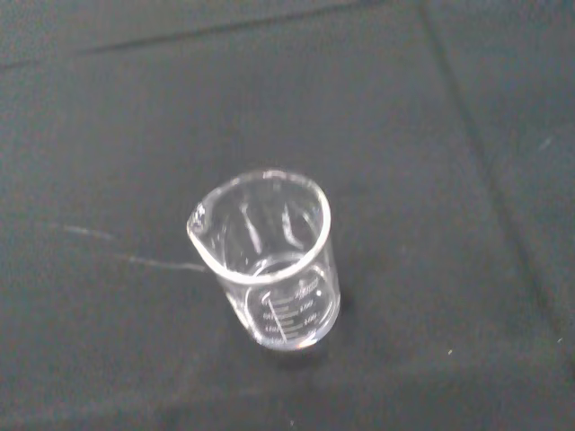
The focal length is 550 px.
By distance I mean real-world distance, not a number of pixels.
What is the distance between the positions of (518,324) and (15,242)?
1.150 feet

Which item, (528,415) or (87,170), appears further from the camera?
(87,170)

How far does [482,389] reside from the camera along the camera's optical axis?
0.304 m

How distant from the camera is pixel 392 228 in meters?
0.370

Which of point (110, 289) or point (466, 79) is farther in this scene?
point (466, 79)

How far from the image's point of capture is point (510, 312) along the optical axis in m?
0.326

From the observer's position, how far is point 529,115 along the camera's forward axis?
409 mm

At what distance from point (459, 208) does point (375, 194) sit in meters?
0.057

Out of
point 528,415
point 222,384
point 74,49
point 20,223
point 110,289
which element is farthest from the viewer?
point 74,49

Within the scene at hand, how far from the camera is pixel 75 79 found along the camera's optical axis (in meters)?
0.509

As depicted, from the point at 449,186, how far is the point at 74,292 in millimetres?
269

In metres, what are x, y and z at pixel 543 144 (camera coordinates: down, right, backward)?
(-0.051, 0.179, -0.392)

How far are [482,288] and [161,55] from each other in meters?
0.352

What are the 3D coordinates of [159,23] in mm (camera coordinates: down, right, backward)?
(-189, -127, -540)

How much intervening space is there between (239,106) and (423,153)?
0.157 metres

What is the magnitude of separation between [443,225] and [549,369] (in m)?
0.107

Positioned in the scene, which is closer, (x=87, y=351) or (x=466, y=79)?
(x=87, y=351)

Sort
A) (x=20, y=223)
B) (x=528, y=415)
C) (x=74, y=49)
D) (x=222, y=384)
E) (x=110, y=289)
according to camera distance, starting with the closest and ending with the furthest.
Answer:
1. (x=528, y=415)
2. (x=222, y=384)
3. (x=110, y=289)
4. (x=20, y=223)
5. (x=74, y=49)

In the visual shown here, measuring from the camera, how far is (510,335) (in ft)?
1.044

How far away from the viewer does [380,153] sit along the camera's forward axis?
0.408 m

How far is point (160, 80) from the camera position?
49.1 centimetres

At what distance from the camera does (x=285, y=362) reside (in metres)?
0.329

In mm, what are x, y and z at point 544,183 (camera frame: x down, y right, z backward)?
(-22, 171, -373)
